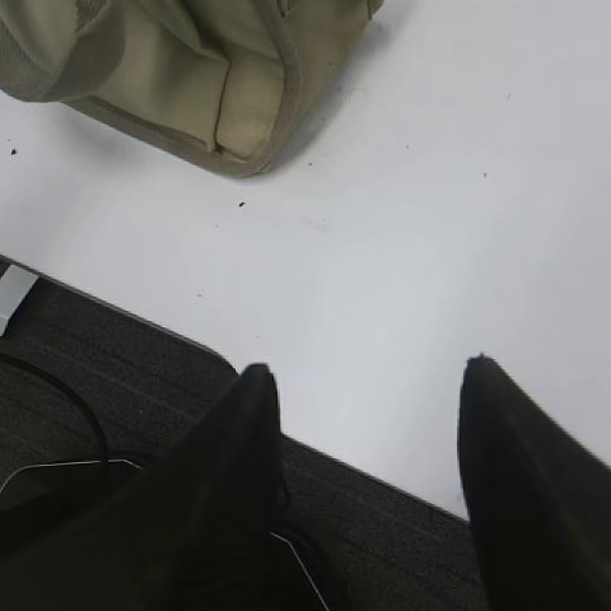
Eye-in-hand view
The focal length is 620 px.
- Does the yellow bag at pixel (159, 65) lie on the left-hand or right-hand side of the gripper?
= left
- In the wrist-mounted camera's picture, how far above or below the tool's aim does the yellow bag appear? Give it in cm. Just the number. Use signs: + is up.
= 4.0
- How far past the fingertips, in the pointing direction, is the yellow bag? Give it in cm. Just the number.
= 25.9
